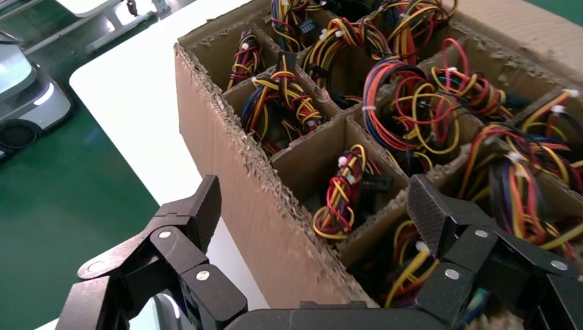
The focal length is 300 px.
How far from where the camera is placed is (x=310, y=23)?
0.36 metres

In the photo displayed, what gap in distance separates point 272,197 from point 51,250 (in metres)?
1.43

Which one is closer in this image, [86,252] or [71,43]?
[86,252]

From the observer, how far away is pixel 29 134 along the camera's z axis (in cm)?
146.7

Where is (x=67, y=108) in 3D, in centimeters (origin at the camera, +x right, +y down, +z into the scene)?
(-118.1, -31.0, 155.1)

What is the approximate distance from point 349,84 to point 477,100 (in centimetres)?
14.3

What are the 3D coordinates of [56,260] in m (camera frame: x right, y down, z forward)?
(-0.952, 0.369, 1.192)

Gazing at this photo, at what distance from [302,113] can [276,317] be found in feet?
0.75

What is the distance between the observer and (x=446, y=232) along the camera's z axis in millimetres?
115

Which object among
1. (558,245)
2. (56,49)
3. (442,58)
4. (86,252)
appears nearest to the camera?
(558,245)

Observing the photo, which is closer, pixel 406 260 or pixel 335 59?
pixel 406 260

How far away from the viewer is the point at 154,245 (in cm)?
9.7

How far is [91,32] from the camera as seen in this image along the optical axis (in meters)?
1.94

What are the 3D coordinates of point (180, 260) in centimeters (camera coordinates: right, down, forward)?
(-3.4, 2.8, 8.9)

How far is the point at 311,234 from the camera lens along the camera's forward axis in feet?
0.65

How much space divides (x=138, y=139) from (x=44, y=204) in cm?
108.6

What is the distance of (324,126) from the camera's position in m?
0.26

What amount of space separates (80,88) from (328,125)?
76.0 centimetres

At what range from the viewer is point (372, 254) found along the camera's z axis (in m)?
0.23

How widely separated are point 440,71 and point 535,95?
0.10 metres

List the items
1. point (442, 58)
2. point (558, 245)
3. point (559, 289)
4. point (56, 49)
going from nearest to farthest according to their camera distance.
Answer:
1. point (559, 289)
2. point (558, 245)
3. point (442, 58)
4. point (56, 49)

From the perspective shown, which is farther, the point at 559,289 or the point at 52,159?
the point at 52,159

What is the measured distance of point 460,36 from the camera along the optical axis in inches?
11.73
